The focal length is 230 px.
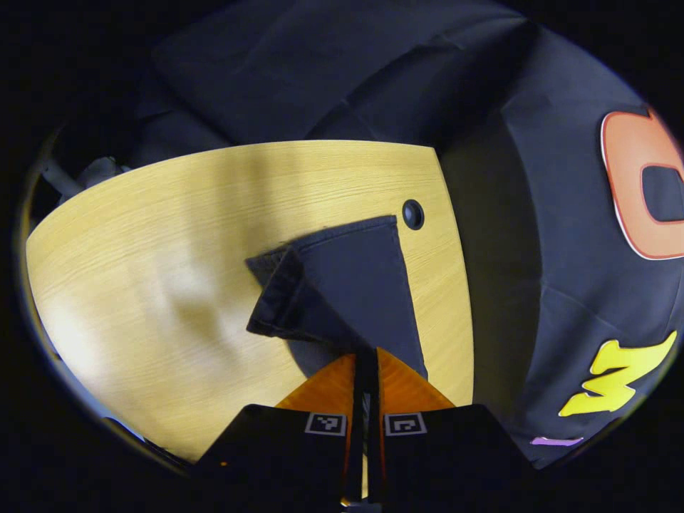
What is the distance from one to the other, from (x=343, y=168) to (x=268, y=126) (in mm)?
393

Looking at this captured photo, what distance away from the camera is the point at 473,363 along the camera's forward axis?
0.507 metres

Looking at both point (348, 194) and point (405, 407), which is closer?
point (405, 407)

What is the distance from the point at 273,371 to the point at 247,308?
91 millimetres

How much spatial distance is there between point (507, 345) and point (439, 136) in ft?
1.838

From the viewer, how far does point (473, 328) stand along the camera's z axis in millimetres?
484

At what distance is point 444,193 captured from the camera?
1.408ft

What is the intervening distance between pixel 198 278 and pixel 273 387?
166mm

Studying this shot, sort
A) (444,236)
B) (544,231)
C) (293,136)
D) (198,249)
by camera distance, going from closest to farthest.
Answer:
(198,249)
(544,231)
(444,236)
(293,136)

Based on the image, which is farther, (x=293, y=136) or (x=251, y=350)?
(x=293, y=136)

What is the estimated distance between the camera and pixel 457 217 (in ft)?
1.453

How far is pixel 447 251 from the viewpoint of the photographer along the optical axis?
42.4cm

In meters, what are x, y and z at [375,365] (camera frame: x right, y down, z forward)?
(0.017, 0.069, 0.112)

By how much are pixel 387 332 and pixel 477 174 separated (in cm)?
37.3

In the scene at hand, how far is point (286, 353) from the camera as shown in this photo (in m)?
0.240

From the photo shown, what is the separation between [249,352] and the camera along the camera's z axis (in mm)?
217

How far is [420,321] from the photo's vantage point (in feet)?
1.211

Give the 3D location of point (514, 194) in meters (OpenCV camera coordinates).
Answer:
(0.301, -0.131, 0.305)

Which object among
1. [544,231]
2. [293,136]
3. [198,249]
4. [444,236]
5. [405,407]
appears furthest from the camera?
[293,136]

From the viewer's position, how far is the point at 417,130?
0.439 metres

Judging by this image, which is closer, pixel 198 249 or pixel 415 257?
pixel 198 249

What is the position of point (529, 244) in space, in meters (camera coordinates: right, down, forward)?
(0.330, -0.027, 0.304)

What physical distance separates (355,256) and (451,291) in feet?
0.870
